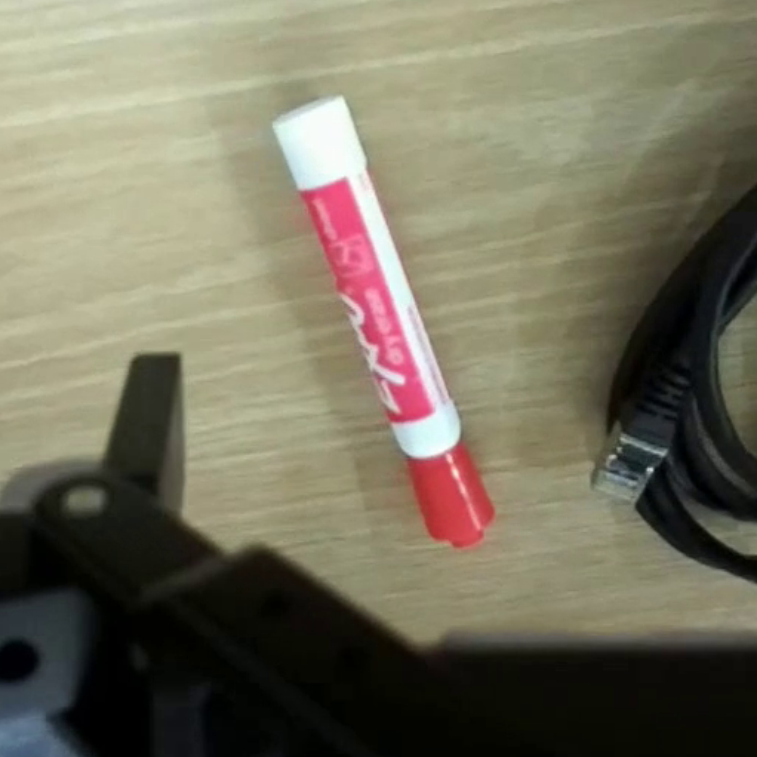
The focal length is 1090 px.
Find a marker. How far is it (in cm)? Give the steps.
Position in the image: (382, 311)
Edges: (306, 106), (474, 544)
Size in the image = sqrt((474 - 306)^2 + (544 - 106)^2) = 469 px
Real size: about 12.2 cm
Depth = focal length * real size / size in the image = 1090 * 12.2 / 469 = 28.4 cm
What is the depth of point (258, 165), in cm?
27.2
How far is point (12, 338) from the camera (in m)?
0.286
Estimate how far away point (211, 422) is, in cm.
28.9
